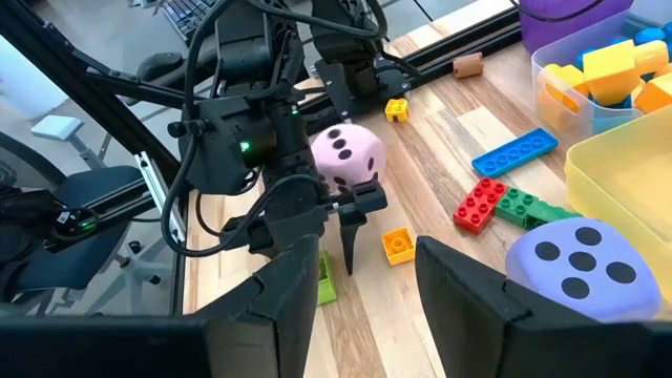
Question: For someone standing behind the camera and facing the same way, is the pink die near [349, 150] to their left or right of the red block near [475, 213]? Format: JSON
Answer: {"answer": "left"}

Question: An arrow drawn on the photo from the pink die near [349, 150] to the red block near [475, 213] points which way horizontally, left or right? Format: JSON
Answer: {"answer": "right"}

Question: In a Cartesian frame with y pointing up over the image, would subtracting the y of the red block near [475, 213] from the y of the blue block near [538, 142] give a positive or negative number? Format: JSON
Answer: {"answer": "positive"}

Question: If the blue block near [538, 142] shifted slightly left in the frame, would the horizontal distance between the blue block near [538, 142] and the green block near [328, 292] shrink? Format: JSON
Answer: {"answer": "yes"}

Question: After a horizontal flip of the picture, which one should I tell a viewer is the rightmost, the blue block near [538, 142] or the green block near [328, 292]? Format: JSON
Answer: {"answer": "the green block"}

